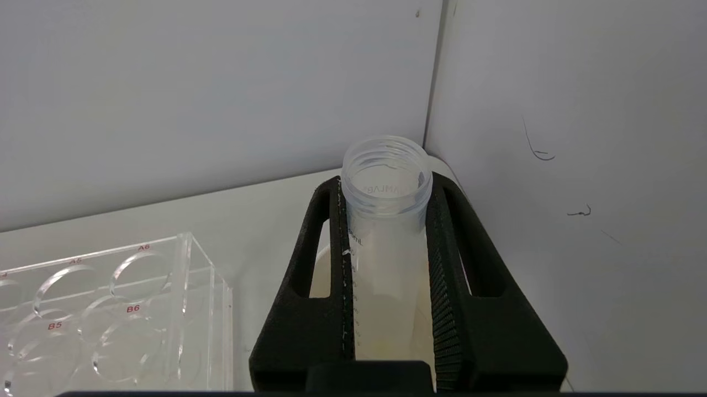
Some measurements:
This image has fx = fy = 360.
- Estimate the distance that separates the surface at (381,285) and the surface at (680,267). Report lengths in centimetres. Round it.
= 11
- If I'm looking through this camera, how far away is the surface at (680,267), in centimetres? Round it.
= 13
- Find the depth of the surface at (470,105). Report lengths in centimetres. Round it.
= 26
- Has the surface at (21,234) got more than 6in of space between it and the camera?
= Yes
